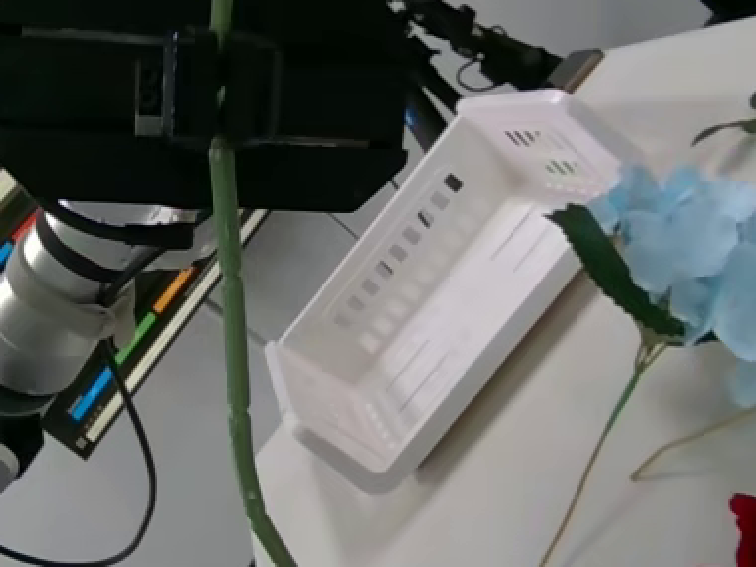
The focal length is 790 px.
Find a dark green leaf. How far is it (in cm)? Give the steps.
Position in the image: (607, 269)
Opposite edges: (562, 211), (667, 338)
Span in pixels = √((667 - 562)² + (338 - 211)²) = 165 px
True span ≈ 8.1 cm
Depth = focal length × true span / span in pixels = 790 × 8.1 / 165 = 38.8 cm
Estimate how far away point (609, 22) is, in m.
2.530
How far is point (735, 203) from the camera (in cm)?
39.7
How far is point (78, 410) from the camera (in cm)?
192.6
